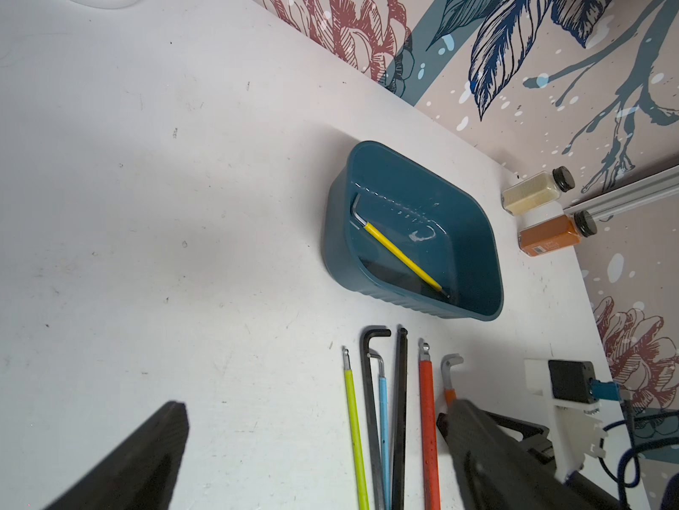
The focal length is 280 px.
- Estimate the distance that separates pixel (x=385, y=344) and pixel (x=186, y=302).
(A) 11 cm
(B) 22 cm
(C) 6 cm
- (B) 22 cm
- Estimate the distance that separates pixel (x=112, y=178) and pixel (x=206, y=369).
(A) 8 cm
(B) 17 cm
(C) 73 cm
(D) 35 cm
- (B) 17 cm
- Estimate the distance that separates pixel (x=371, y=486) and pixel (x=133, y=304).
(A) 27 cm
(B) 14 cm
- (A) 27 cm
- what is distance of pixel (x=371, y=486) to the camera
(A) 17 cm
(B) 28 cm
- (B) 28 cm
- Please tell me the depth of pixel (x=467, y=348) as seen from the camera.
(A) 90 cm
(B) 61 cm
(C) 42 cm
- (C) 42 cm
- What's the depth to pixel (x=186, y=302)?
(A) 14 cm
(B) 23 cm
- (B) 23 cm
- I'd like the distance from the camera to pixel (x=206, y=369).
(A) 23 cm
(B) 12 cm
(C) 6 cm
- (A) 23 cm
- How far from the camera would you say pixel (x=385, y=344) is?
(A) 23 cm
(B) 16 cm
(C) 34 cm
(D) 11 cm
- (C) 34 cm
